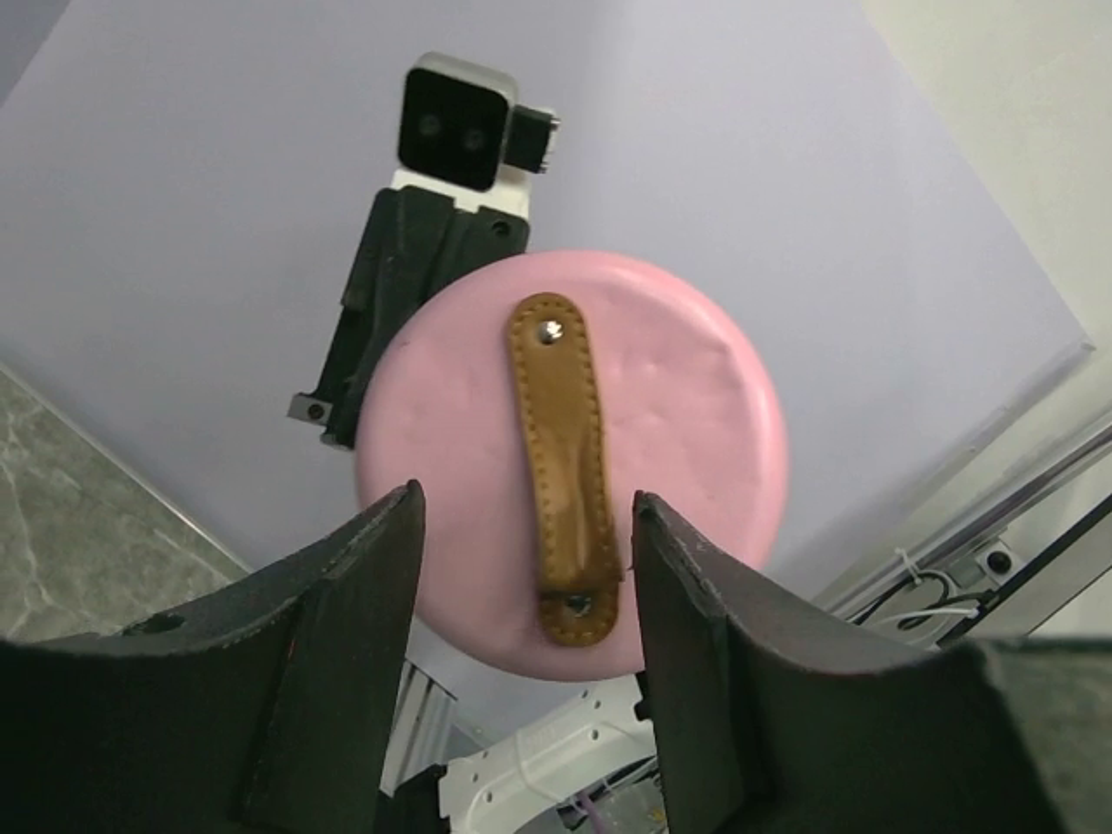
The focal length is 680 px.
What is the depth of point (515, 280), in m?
0.161
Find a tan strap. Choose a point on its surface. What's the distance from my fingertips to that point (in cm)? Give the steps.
Where the fingertips would meet: at (526, 502), depth ≈ 14.9 cm
Tan strap: at (549, 346), depth ≈ 15.5 cm
Forward = object depth - fingertip depth = 15.5 - 14.9 = 0.6 cm
Right of the fingertips ≈ 0.5 cm
Down from the fingertips ≈ -3.5 cm
Total distance = √(forward² + right² + down²) = √(0.6² + 0.5² + (-3.5)²) = 3.6 cm
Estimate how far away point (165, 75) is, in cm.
66.2
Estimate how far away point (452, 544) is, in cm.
15.9
